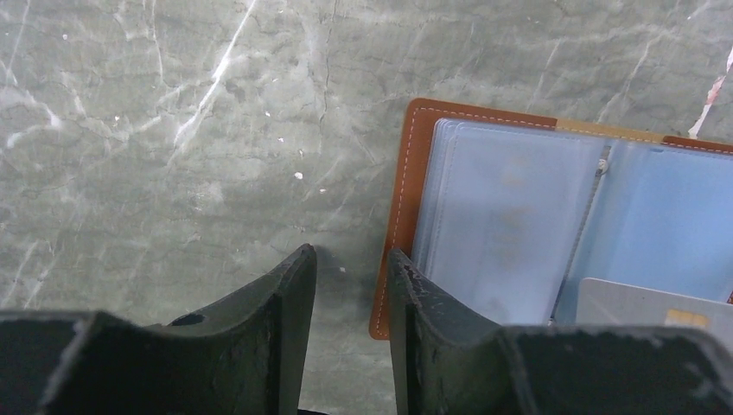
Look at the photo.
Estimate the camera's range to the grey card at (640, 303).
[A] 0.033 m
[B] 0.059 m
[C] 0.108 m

[C]

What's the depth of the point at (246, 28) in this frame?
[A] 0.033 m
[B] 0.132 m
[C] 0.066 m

[B]

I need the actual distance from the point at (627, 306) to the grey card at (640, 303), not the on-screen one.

0.003 m

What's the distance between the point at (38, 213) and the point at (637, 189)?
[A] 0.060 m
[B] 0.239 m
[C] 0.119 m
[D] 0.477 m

[B]

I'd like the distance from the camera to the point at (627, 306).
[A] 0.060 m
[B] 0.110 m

[B]

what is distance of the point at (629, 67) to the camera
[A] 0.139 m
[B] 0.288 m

[A]

